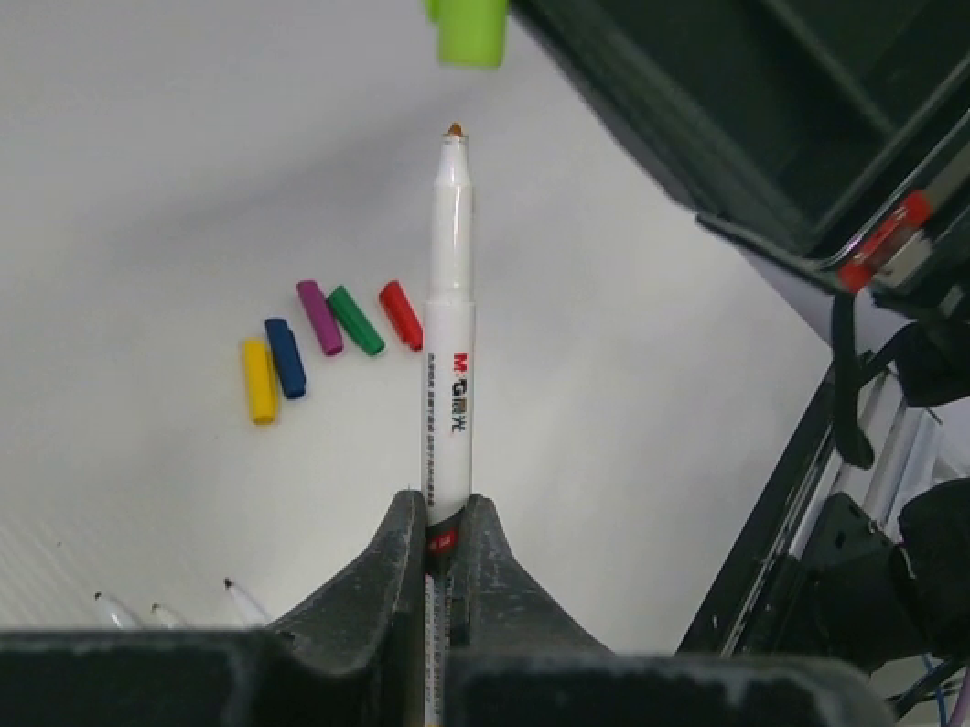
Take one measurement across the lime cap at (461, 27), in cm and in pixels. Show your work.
Real size ≈ 1.1 cm
Opposite edges: (434, 27), (506, 27)
Size in the image = 506 - 434 = 72 px
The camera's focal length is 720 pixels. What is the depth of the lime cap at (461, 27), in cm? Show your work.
Distance from the camera = focal length × real size / size in the image = 720 × 1.1 / 72 = 11.0 cm
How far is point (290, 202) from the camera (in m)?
0.406
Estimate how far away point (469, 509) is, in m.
0.133
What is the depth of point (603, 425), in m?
0.444
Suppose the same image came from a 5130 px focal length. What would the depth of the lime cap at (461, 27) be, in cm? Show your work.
Distance from the camera = focal length × real size / size in the image = 5130 × 1.1 / 72 = 78.4 cm
